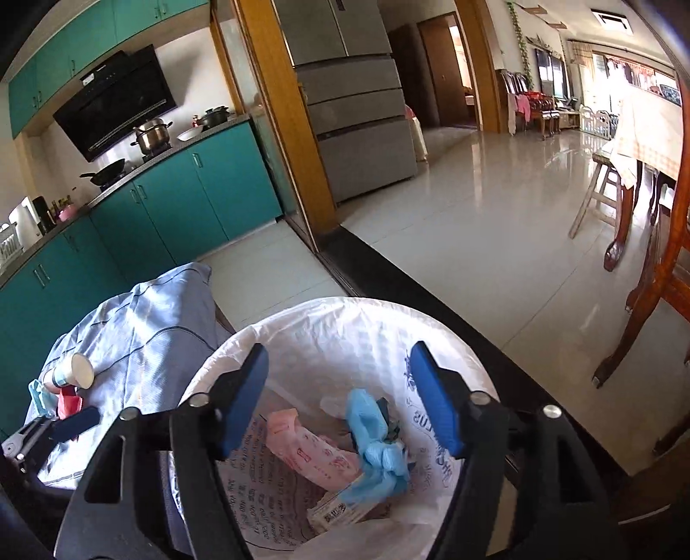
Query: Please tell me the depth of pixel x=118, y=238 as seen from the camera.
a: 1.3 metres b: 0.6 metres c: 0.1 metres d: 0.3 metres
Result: a: 1.3 metres
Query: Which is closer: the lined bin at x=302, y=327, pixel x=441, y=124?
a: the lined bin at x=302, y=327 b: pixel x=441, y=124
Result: a: the lined bin at x=302, y=327
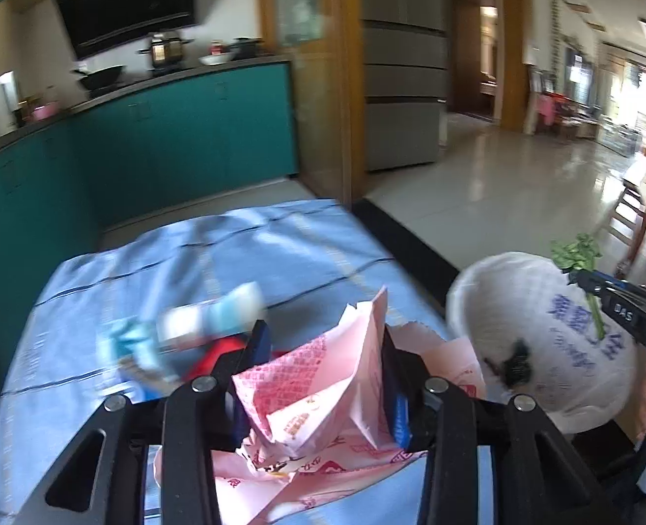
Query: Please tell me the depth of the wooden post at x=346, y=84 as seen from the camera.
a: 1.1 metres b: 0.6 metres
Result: a: 1.1 metres
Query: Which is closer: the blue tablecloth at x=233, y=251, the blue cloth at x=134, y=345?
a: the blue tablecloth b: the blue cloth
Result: b: the blue cloth
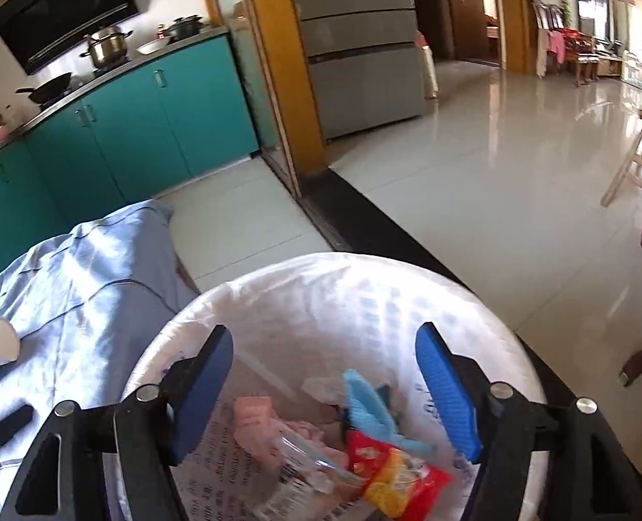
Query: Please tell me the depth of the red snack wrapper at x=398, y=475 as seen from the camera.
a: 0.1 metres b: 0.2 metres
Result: b: 0.2 metres
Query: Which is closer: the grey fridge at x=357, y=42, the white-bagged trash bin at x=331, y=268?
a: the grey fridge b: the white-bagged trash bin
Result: b: the white-bagged trash bin
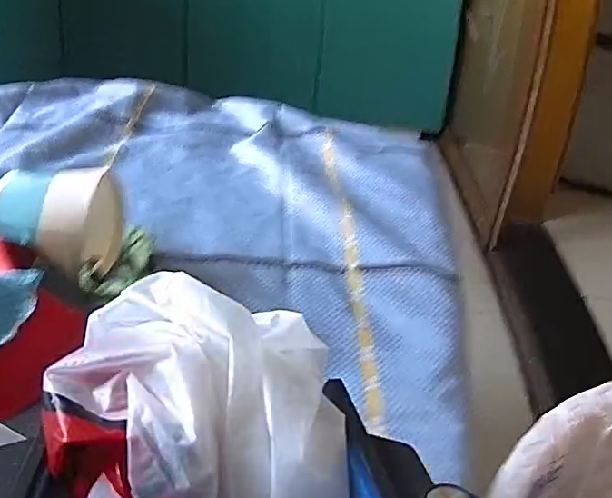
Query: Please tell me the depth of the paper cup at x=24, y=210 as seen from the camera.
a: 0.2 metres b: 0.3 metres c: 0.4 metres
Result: a: 0.2 metres
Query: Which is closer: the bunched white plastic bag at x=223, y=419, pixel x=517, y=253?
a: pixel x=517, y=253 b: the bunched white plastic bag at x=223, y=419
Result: b: the bunched white plastic bag at x=223, y=419
